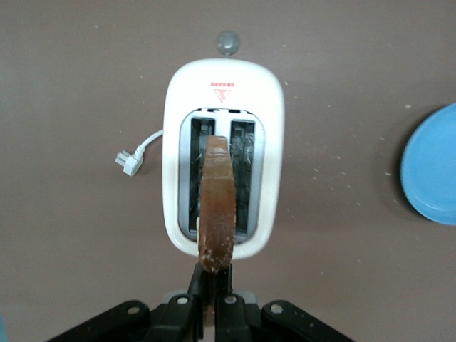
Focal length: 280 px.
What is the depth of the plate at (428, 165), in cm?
45.6
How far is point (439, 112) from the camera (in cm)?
40.7
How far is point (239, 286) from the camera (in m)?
0.507
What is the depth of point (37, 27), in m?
0.413
